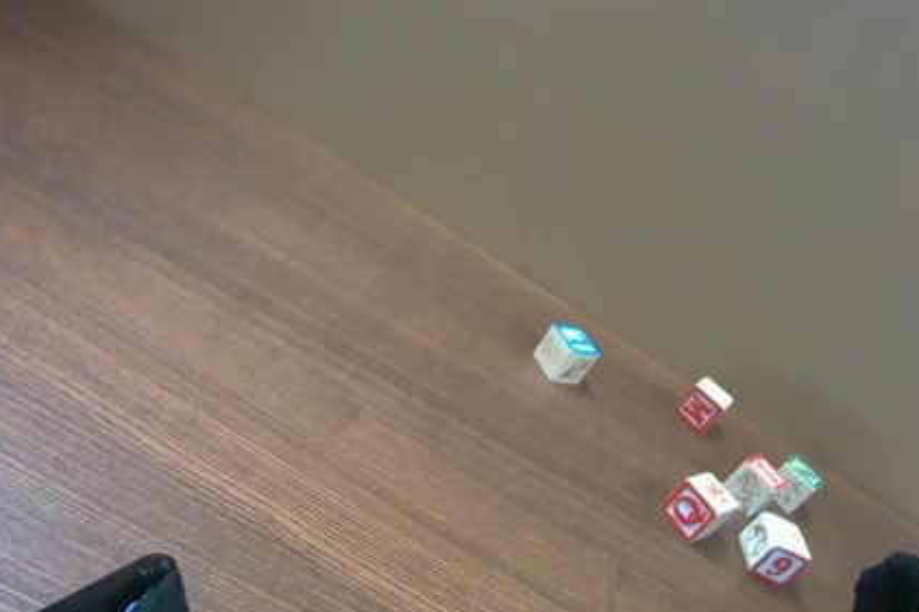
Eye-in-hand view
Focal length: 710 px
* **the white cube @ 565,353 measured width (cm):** 3.7
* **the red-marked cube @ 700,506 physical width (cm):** 3.8
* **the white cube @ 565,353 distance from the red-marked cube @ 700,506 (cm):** 13.9
